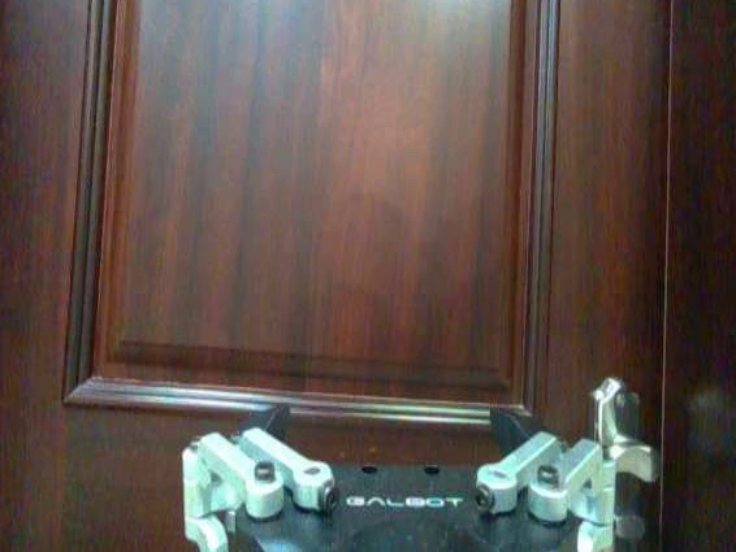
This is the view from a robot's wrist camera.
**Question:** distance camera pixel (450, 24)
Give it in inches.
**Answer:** ~17.5 in

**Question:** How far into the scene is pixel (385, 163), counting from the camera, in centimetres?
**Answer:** ~43.9 cm

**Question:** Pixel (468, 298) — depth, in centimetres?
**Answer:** ~43.4 cm

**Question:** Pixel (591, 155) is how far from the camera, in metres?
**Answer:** ~0.438 m

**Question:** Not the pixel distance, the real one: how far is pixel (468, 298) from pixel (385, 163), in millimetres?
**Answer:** ~135 mm

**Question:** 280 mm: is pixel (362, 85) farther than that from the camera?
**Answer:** Yes

